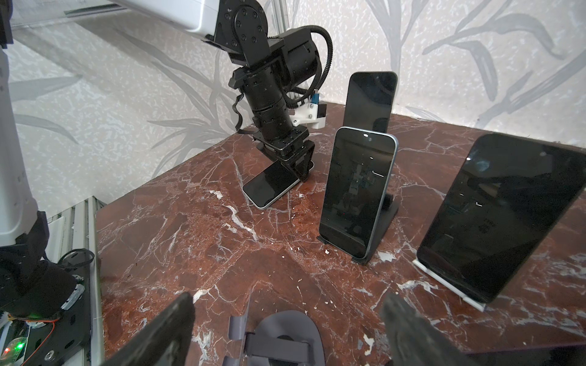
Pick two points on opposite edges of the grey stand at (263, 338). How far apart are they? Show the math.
Actual size ≈ 9.7 cm
Opposite edges: (229, 338), (320, 338)
Size in pixels = 320 − 229 = 91 px
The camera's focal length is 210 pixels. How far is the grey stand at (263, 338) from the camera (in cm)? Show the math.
Depth = focal length × actual size / size in pixels = 210 × 9.7 / 91 = 22.4 cm
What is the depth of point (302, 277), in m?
0.280
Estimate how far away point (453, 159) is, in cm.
38.3
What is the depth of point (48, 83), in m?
0.438
